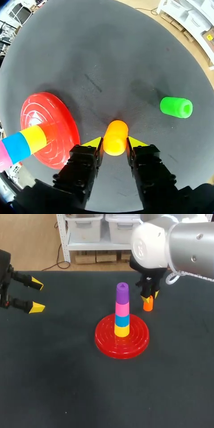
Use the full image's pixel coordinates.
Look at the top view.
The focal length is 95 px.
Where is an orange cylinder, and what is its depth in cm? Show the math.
Position in the image: (115, 137)
Endpoints: (103, 135), (126, 139)
Size in pixels = √((126 - 103)² + (139 - 135)²) = 23 px
Real size ≈ 2.5 cm
Depth = focal length × real size / size in pixels = 95 × 2.5 / 23 = 10.3 cm
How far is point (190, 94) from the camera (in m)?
0.136
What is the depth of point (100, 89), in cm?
14.4
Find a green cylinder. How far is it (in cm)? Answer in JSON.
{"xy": [176, 107], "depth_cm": 9.6}
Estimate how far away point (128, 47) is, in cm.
13.5
